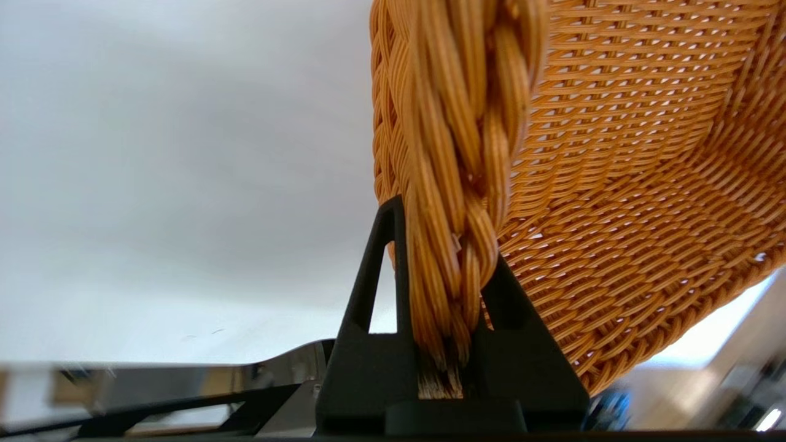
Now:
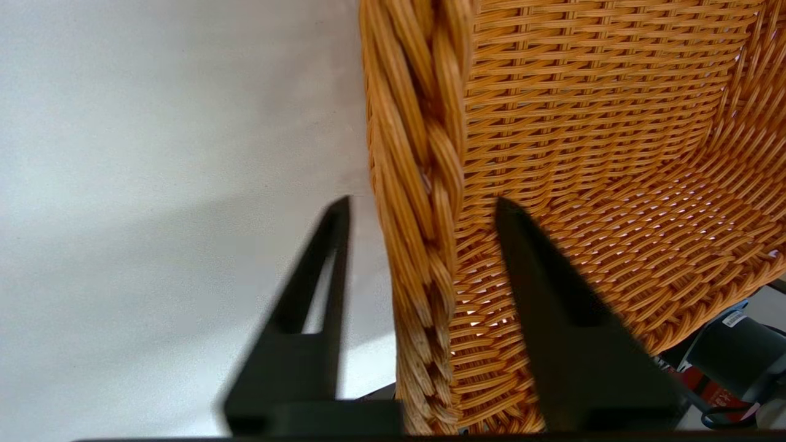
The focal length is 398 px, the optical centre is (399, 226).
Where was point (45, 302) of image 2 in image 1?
[241, 147]
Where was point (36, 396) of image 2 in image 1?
[190, 208]
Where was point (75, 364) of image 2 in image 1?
[223, 198]
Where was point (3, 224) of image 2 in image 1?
[259, 92]
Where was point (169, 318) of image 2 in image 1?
[287, 196]
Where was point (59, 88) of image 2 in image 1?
[328, 41]
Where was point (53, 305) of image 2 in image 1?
[243, 151]
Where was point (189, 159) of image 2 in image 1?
[355, 103]
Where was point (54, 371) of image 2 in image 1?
[211, 196]
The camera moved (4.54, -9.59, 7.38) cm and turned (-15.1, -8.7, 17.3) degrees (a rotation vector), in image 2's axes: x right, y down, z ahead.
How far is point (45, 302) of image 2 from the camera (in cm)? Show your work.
In image 1: (241, 147)
Lens distortion: small
Without the rotation = (241, 147) rotated by (15.1, 8.7, -17.3) degrees = (266, 83)
Disparity in x = 266 − 45 = 221 px
Pixels from centre = 266 − 399 = -133 px
Depth = (focal length × move right − pixels from centre × move ahead) / disparity = (398 × 4.54 − (-133) × 7.38) / 221 = (1806.92 − (-981.54)) / 221 = 2788.46 / 221 = 12.6 cm
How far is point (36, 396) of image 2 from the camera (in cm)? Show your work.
In image 1: (190, 208)
Lens distortion: small
Without the rotation = (190, 208) rotated by (15.1, 8.7, -17.3) degrees = (246, 159)
Disparity in y = 159 − 396 = -237 px
Pixels from centre = 159 − 226 = -67 px
Depth = (focal length × move down − pixels from centre × move ahead) / disparity = (398 × (-9.59) − (-67) × 7.38) / (-237) = (-3816.82 − (-494.46)) / (-237) = -3322.36 / (-237) = 14.0 cm
